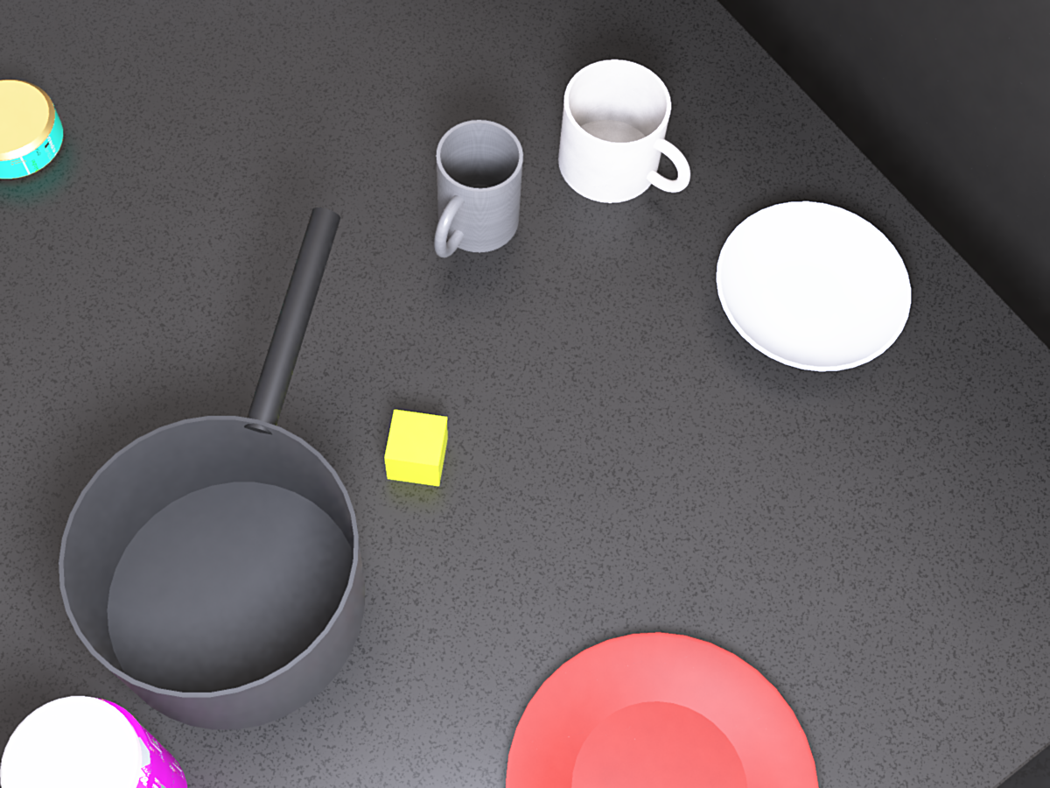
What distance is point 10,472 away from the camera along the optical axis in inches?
41.60

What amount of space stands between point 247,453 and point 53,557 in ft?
0.56

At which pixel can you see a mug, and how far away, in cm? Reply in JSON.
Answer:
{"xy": [618, 117], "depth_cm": 121.6}

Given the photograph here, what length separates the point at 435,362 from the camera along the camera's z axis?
3.651 ft

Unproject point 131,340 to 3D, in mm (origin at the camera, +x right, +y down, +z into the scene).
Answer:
(-322, -44, 1110)

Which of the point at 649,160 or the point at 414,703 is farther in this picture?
the point at 649,160

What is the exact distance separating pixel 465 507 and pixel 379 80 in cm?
42.1

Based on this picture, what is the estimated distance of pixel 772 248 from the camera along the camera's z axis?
116.3 centimetres

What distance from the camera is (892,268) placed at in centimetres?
114.0

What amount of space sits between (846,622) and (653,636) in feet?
0.50

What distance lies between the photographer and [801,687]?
3.309ft

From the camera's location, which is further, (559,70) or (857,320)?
(559,70)

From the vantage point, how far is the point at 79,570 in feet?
3.09

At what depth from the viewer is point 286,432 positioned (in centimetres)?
95.6

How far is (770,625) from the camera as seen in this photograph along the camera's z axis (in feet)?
3.37

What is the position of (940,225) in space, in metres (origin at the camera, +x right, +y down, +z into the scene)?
(0.438, -0.178, 1.430)

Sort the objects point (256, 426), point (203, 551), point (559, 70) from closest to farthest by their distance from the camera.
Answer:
1. point (256, 426)
2. point (203, 551)
3. point (559, 70)

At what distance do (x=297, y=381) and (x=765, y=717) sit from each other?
0.45 meters
